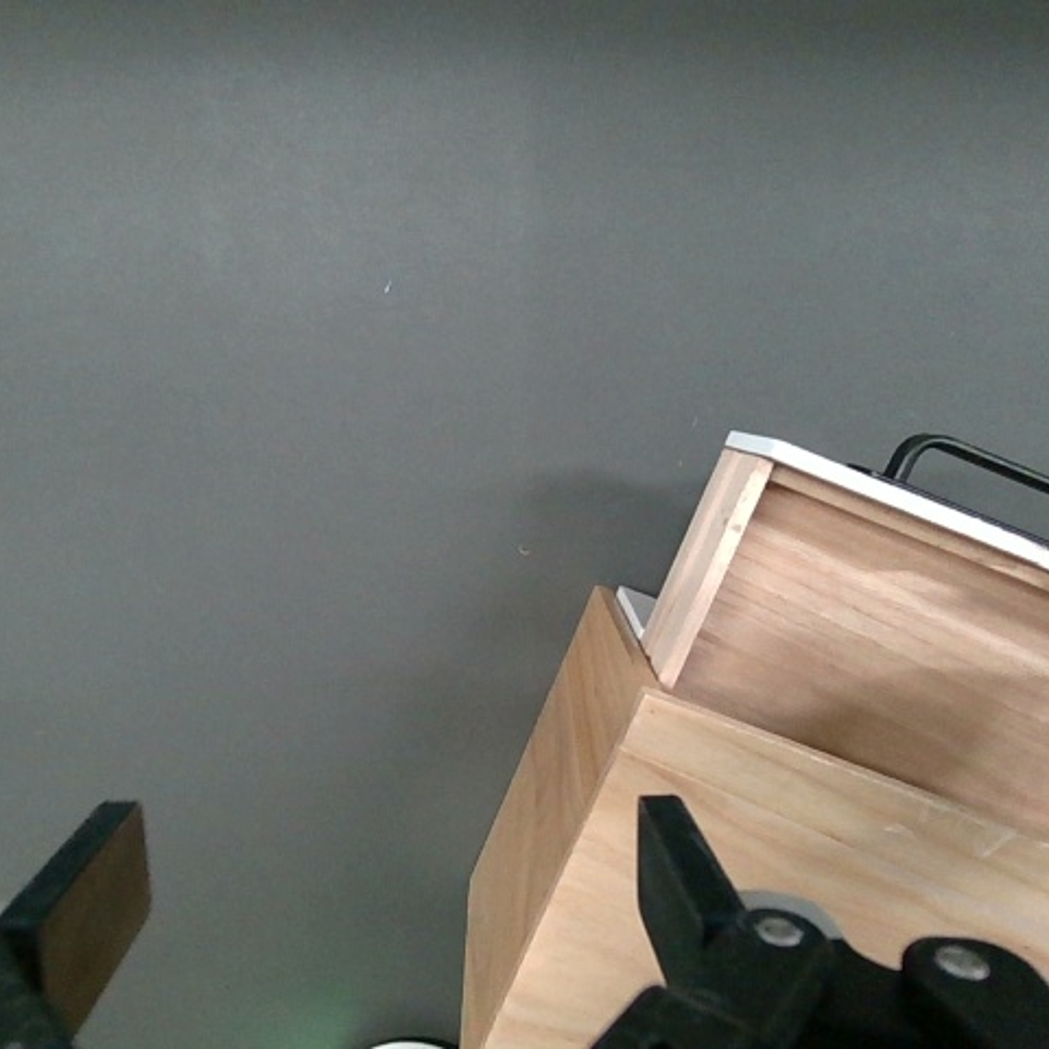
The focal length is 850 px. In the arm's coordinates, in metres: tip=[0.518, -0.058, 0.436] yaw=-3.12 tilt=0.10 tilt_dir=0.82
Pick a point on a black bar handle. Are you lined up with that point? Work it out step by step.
Black bar handle: pixel (929, 442)
Spot straight below the gripper: (479, 519)
Error right in the image ≈ 0.236 m
Error up in the image ≈ 0.060 m
Image right, in the arm's axes = (cos(yaw), sin(yaw)) = (cos(-3.12), sin(-3.12)) = (-1.000, -0.022)
Image up, in the arm's axes = (-sin(yaw), cos(yaw)) = (0.022, -1.000)
Move = error right × image right + error up × image up = 0.236 × (-1.000, -0.022) + 0.060 × (0.022, -1.000) = (-0.235, -0.065) m
Goal = tip + move = (0.518, -0.058) + (-0.235, -0.065) = (0.283, -0.123) m
Distance to move = √((-0.235)² + (-0.065)²) = 0.244 m
Lined up (within 0.02 m)? 0.244 ≥ 0.02, so no
